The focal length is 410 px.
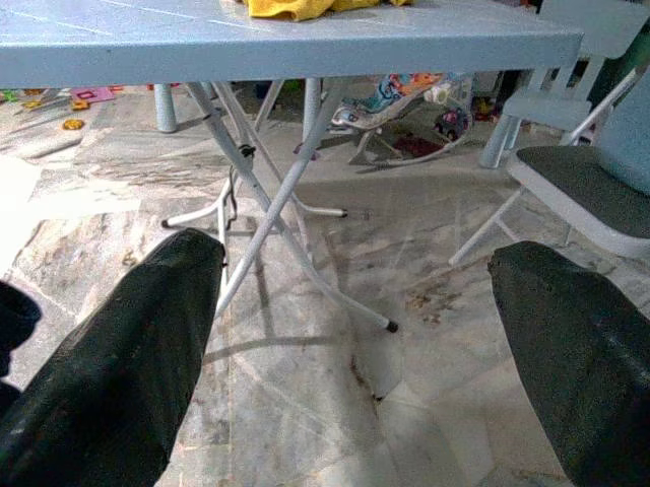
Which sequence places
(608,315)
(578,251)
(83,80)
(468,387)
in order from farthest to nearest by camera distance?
(578,251)
(468,387)
(83,80)
(608,315)

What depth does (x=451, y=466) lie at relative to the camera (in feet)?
2.67

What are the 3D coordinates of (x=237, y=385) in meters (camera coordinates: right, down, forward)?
(-0.187, 0.315, 0.908)

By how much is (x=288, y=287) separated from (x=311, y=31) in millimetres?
766

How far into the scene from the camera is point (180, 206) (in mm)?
1369

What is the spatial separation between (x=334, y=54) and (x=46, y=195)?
1.33 meters

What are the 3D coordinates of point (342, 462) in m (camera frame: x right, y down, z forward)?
(0.039, 0.432, 0.810)

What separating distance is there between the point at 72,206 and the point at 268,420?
978mm

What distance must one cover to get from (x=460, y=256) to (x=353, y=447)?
62.9 centimetres

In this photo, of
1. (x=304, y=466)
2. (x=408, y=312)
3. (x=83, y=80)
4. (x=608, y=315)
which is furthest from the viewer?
(x=408, y=312)

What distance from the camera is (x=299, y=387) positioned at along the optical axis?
91.3 centimetres

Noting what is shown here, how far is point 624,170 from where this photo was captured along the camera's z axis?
0.87m

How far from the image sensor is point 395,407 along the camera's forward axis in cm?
89.1

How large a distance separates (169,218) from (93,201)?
0.920 feet

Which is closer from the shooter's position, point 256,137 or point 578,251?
point 256,137

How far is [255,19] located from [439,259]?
921mm

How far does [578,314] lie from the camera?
6.9cm

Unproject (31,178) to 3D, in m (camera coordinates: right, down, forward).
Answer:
(-1.023, -0.220, 1.466)

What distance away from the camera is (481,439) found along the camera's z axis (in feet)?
2.80

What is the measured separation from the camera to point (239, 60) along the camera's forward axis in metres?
0.43

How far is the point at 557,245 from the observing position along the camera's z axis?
51.88 inches

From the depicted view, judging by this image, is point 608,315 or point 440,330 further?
point 440,330

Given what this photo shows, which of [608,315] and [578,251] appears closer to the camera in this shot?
[608,315]
